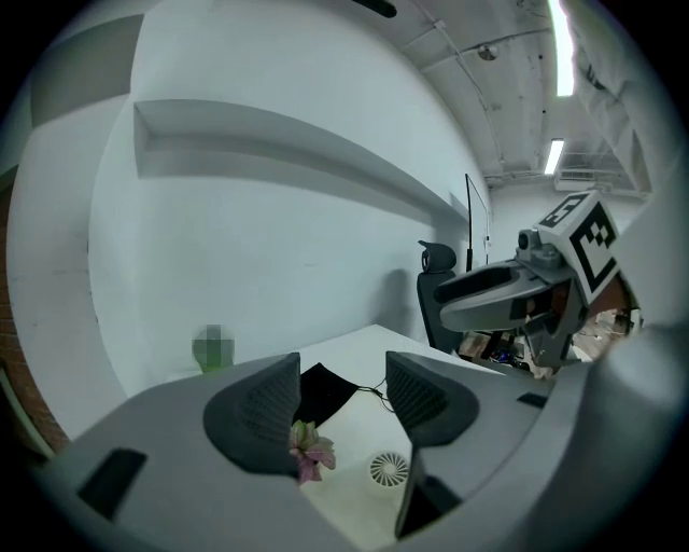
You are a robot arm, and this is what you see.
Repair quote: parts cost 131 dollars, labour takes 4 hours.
[request] Report the depth value at the dark office chair at pixel 436,294.
[reply] 18.8 centimeters
[request] What's the length of the vector from the dark office chair at pixel 436,294 to the spot at pixel 198,305?
[reply] 57.4 centimeters
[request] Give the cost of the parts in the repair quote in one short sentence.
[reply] The parts cost 131 dollars.
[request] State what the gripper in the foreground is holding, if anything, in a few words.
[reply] nothing, its jaws are open
[request] In three-dimensional space, how far apart are the spot at pixel 395,147 and the spot at pixel 248,343?
[reply] 98.1 centimeters
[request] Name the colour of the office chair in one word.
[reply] Black
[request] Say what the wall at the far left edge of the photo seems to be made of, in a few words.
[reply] reddish-brown brick
